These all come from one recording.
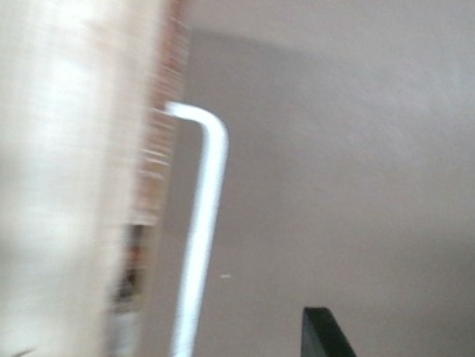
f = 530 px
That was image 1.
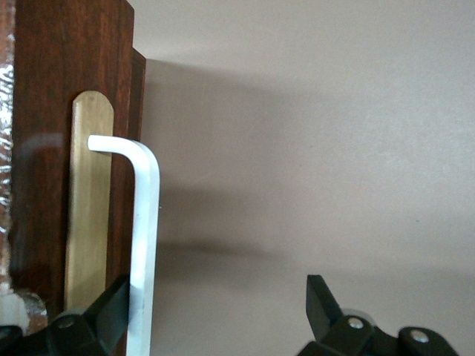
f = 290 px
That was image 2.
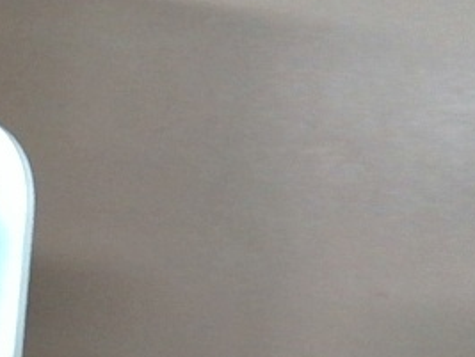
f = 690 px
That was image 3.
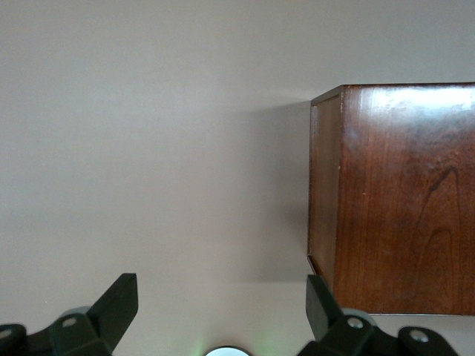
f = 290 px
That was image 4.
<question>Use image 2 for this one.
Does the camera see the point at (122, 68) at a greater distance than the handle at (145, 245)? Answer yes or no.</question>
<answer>Yes</answer>
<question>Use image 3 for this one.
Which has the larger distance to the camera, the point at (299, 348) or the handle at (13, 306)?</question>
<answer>The point at (299, 348)</answer>
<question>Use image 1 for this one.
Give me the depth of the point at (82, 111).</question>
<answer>263 mm</answer>
